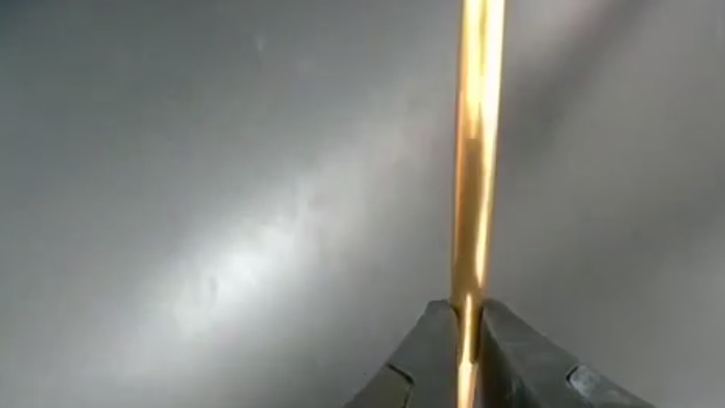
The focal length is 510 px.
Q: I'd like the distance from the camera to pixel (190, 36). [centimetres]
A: 29.8 cm
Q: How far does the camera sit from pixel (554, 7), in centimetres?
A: 34.2 cm
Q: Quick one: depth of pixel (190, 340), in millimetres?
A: 240 mm
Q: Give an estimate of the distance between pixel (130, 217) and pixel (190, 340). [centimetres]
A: 6.8 cm
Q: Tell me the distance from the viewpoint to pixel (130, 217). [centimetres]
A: 25.8 cm
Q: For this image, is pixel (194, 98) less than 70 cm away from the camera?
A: yes
